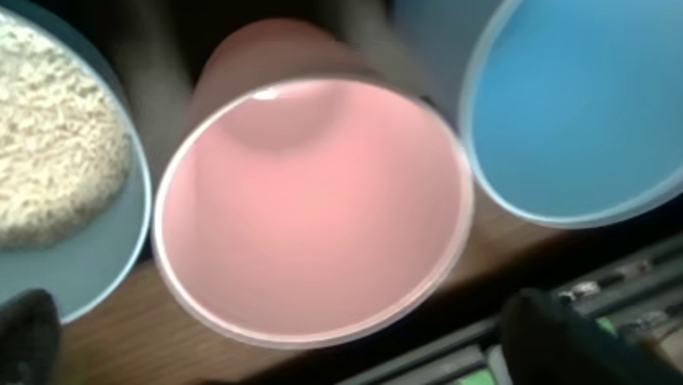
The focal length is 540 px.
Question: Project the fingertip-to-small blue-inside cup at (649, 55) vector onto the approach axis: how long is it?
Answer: 7.3cm.

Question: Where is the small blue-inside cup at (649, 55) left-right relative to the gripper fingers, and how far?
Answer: Right by 10.3cm.

